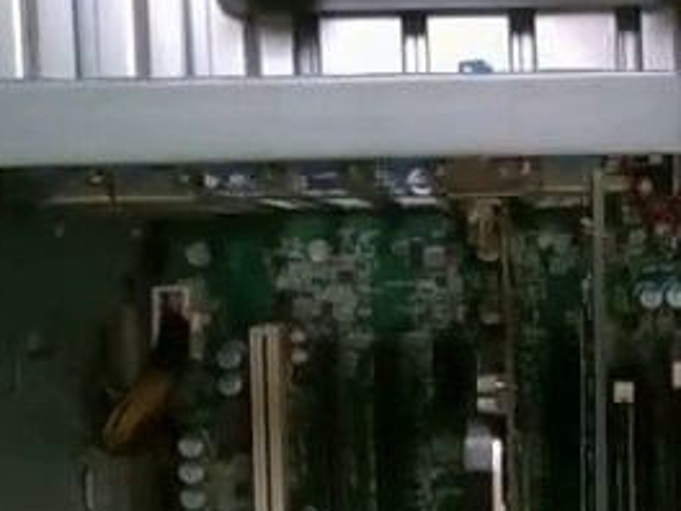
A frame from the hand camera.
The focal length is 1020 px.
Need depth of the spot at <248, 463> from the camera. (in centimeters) 36.0 cm
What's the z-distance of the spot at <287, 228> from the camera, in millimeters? 361 mm
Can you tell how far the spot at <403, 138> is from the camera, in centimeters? 20.4 cm
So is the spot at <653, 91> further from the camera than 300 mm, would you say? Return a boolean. false
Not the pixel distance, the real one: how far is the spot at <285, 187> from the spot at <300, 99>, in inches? 2.6 in
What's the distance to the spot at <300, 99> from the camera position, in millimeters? 206 mm
